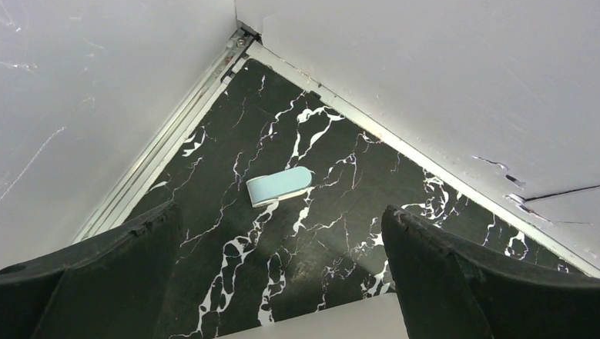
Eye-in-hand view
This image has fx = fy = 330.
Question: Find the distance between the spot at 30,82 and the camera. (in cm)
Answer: I'd estimate 18.8 cm.

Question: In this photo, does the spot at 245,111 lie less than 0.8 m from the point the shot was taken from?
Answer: Yes

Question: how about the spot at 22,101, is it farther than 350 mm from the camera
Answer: No

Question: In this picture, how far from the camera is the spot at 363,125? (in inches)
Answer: 15.9 in or so.

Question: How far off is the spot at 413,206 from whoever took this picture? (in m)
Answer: Around 0.376 m.

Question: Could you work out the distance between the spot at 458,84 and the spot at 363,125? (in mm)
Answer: It's about 128 mm.

